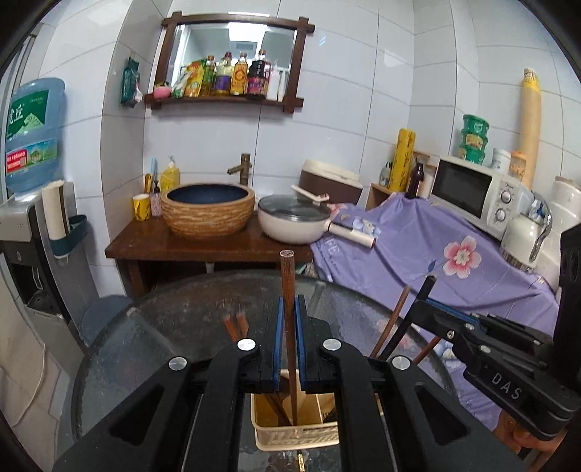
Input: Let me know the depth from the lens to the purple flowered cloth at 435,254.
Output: 74.0 cm
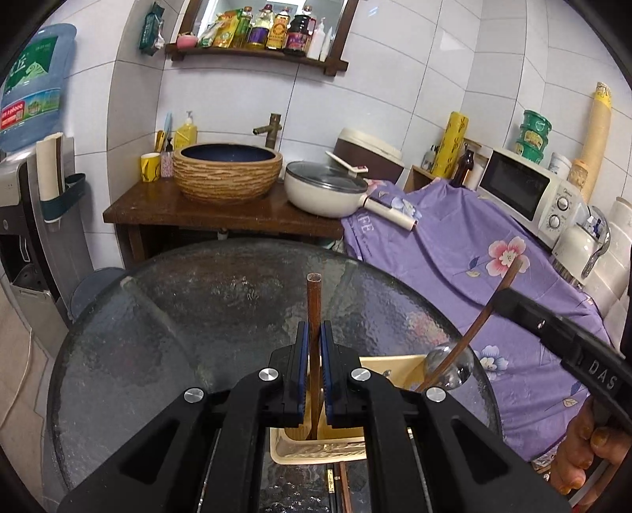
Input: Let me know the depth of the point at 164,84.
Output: 66.2 cm
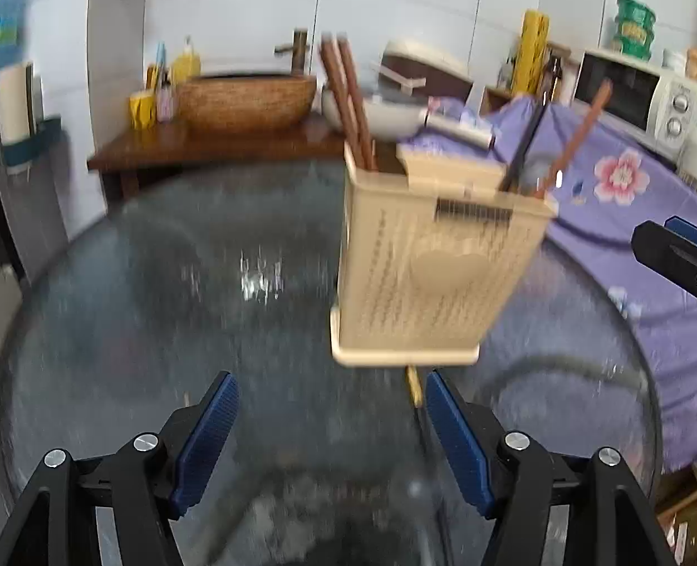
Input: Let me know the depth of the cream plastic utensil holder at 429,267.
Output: 21.6 cm
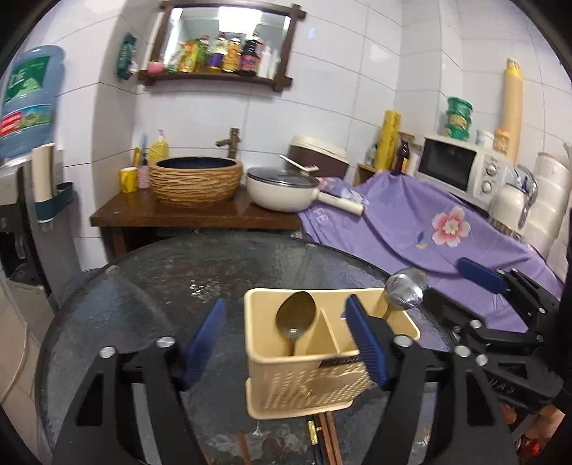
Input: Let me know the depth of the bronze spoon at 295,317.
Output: 19.0 cm
